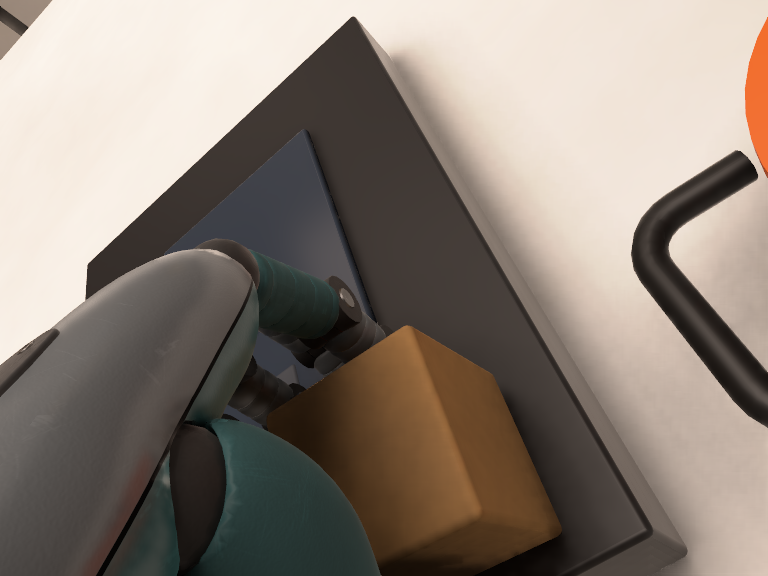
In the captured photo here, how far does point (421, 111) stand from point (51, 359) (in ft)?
0.884

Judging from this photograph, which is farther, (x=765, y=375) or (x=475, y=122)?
(x=475, y=122)

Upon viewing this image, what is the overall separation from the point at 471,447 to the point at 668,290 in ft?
0.222

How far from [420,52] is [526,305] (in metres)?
0.211

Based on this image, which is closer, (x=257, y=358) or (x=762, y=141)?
(x=762, y=141)

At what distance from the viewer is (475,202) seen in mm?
280

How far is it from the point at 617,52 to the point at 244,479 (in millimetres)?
257

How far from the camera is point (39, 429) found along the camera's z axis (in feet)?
0.268

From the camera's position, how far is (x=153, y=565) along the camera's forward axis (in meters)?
0.081

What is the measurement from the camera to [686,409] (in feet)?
0.650

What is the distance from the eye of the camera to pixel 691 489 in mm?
188

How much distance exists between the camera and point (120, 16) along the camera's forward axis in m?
0.797

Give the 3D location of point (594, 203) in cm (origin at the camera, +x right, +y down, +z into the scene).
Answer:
(8.2, -3.3, 25.2)

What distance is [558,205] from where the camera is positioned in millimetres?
262

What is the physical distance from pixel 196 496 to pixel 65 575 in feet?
0.073

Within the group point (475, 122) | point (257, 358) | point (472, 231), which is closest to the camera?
point (472, 231)

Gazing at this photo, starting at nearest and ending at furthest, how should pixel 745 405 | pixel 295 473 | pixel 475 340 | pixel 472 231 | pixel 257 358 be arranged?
pixel 295 473 → pixel 745 405 → pixel 475 340 → pixel 472 231 → pixel 257 358

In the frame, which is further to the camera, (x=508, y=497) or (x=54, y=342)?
(x=508, y=497)

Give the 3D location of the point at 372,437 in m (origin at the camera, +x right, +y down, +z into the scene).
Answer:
(-0.003, 0.035, 0.153)

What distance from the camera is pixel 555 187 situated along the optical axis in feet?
0.877

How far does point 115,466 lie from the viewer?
0.269 feet

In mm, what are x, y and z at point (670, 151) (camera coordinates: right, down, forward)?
(107, -51, 242)

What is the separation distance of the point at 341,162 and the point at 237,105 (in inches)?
8.43
